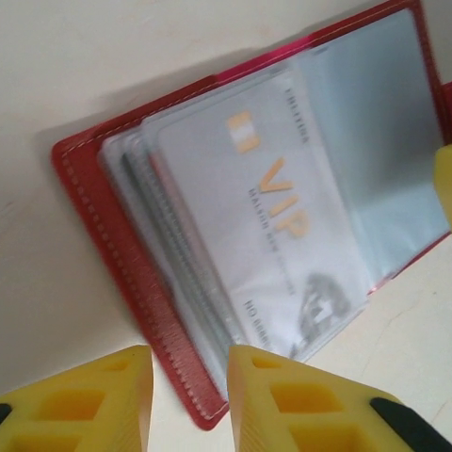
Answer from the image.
How far forward must the end effector still travel before its fingertips draw level with the credit card near x=277, y=217? I need it in centimetres. Reply in plain English.
Along the tool axis, the credit card near x=277, y=217 sits beyond the tool tip by 4.6 cm.
Quick one: fingertip distance to the red card holder near x=118, y=273? I need it in centimetres. Reply in plain English.
Distance from the claw tips to the red card holder near x=118, y=273 is estimated at 3.6 cm.
You're looking through the wrist camera. How would you move to aim straight at the credit card near x=277, y=217? I need it in centimetres. Reply in plain English.
The gripper is lined up with the credit card near x=277, y=217 once it moves 3.0 cm right and 2.0 cm up.
